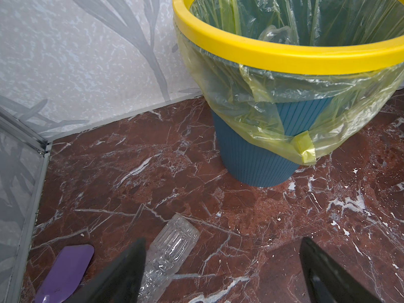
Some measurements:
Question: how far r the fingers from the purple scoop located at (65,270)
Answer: Around 372 mm to the purple scoop located at (65,270).

